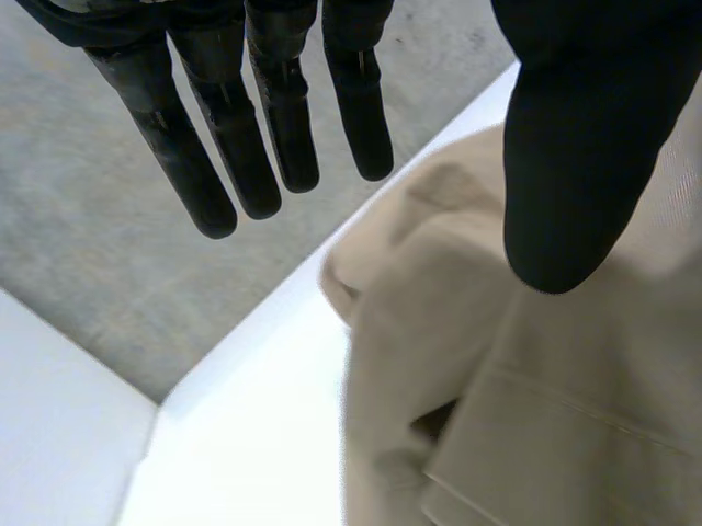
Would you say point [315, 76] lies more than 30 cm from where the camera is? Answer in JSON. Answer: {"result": true}
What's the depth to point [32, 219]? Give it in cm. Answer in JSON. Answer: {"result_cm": 58.2}
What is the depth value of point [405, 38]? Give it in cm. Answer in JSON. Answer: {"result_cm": 67.0}
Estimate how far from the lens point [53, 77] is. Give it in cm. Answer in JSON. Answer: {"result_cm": 55.5}
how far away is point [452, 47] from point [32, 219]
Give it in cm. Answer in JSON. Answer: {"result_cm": 67.5}
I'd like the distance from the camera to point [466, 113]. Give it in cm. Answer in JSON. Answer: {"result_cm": 68.7}
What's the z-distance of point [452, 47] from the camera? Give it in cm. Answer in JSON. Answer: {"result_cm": 69.3}
